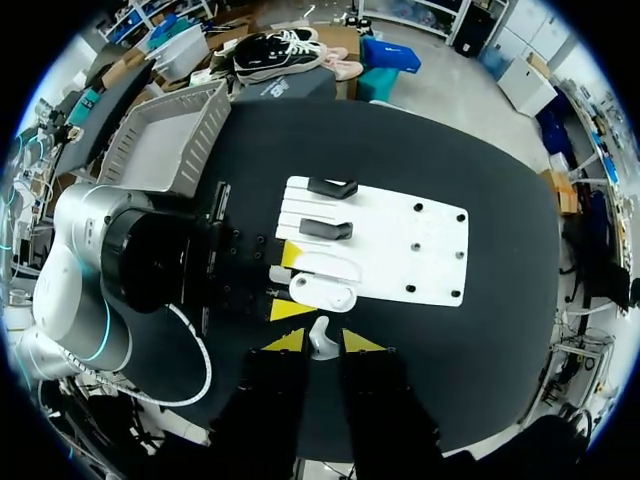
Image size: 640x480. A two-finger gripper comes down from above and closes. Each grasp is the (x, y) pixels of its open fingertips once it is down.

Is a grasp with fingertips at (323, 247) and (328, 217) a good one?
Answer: No

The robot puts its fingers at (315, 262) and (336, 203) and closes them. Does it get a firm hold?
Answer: No

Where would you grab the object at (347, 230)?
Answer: [[296, 226], [356, 237]]

